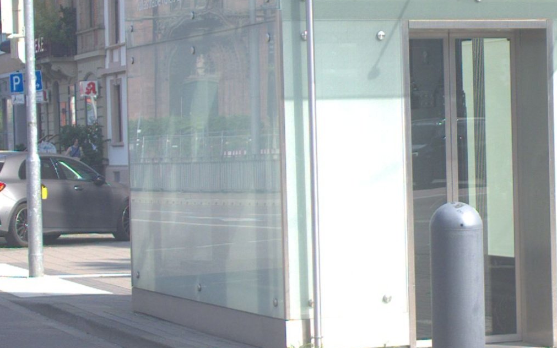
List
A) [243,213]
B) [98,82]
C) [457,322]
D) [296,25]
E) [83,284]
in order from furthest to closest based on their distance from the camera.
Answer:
[98,82], [83,284], [243,213], [296,25], [457,322]

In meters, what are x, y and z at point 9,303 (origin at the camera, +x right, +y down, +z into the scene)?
(-2.66, 1.27, 18.59)

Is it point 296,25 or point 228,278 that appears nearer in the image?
point 296,25

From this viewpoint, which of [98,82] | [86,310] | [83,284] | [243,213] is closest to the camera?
[243,213]

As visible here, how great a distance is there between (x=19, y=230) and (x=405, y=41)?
1623 cm

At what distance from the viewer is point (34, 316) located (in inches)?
673

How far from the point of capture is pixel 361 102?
470 inches

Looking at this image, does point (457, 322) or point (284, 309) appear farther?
point (284, 309)

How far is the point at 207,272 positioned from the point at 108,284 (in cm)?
750

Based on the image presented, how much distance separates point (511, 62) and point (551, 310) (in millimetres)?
1699

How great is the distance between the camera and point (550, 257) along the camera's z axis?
12.7 meters

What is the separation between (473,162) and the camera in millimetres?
12682

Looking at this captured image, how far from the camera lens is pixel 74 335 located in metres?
15.4

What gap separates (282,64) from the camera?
39.4 feet

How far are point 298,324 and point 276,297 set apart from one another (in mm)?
553

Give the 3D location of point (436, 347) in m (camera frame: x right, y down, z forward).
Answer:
(1.02, 1.12, 12.20)

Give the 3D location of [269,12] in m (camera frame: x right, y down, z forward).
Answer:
(-0.06, -1.04, 12.27)

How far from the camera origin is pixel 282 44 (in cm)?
1204

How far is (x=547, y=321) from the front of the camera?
1264 cm

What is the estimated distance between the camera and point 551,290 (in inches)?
500

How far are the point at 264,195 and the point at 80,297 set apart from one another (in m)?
7.18

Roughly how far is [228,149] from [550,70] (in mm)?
2267
